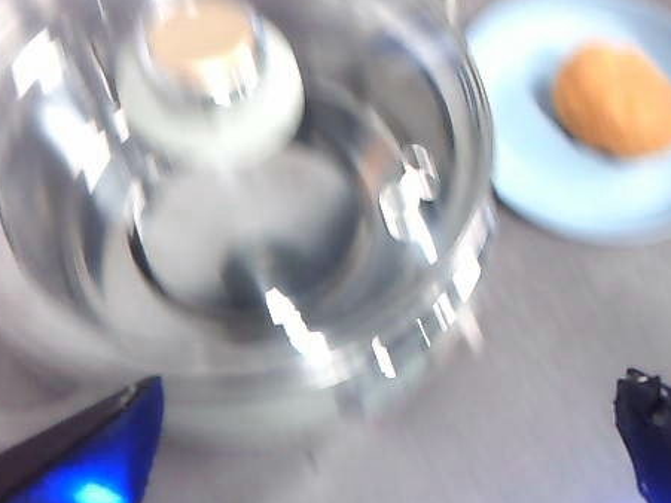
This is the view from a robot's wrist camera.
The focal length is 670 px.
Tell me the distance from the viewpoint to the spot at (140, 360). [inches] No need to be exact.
It's roughly 10 inches from the lens.
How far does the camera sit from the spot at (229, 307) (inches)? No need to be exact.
About 15 inches.
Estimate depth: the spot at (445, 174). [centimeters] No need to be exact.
About 32 centimeters.
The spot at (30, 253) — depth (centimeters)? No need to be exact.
I'd say 30 centimeters.
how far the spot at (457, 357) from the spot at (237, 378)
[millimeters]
They're about 178 millimeters apart.
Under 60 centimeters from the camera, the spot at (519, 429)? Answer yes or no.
yes
